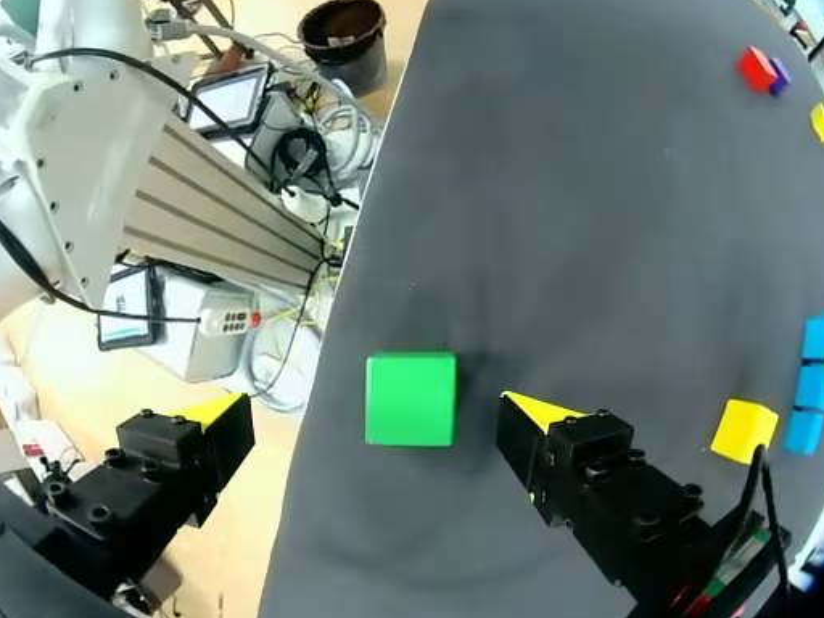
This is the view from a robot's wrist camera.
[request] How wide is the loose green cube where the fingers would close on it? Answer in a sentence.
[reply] From the image, the width of the loose green cube is estimated at 2.9 centimeters.
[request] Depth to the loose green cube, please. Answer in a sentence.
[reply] The range from the camera to the loose green cube is 10.3 centimeters.
